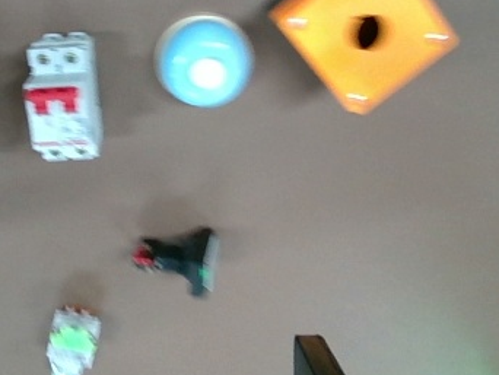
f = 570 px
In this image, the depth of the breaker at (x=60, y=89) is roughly 34.3 cm.
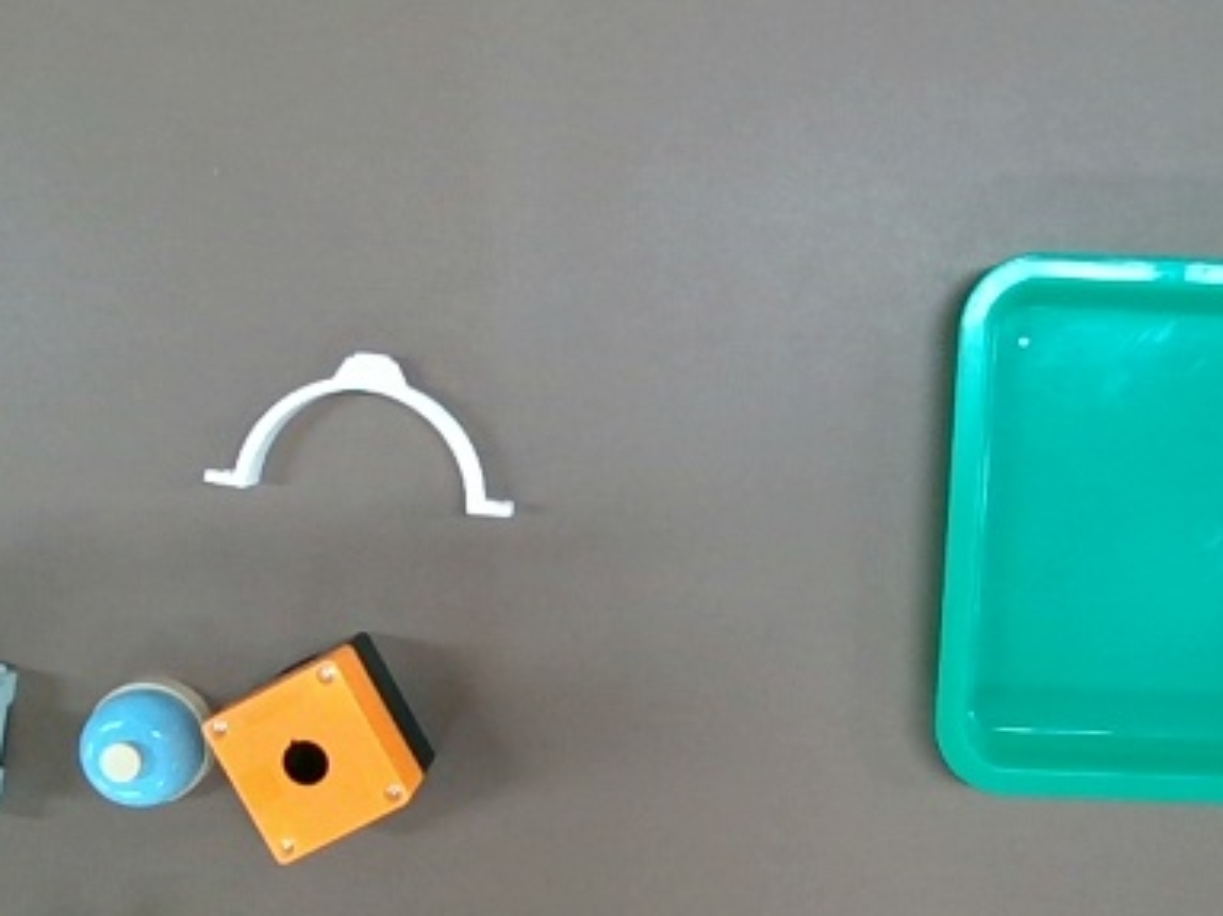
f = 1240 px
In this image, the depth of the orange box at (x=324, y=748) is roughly 57.3 cm.
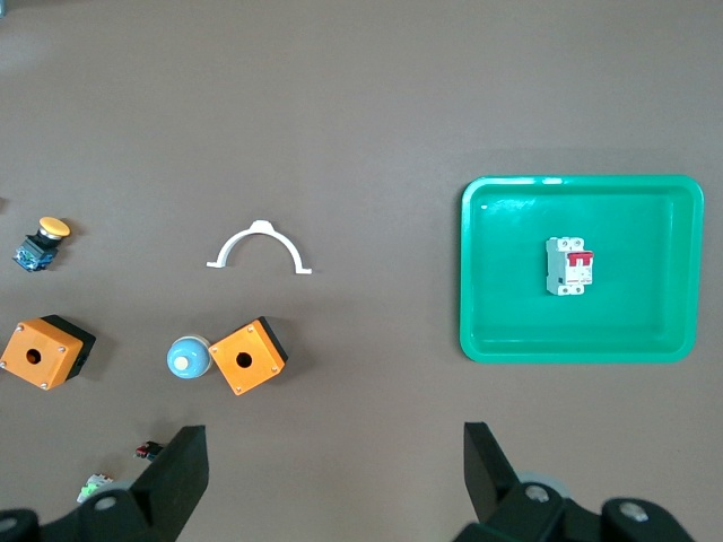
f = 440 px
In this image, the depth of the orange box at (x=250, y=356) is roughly 59.4 cm.
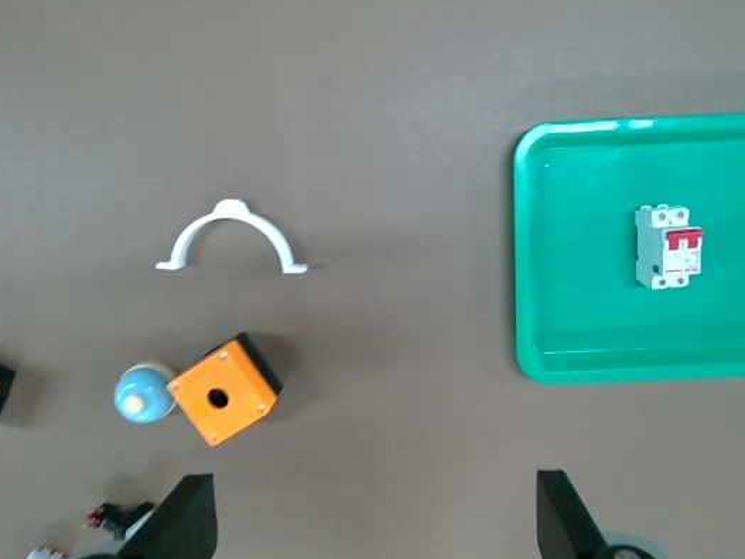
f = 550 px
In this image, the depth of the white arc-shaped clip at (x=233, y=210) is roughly 55.0 cm.
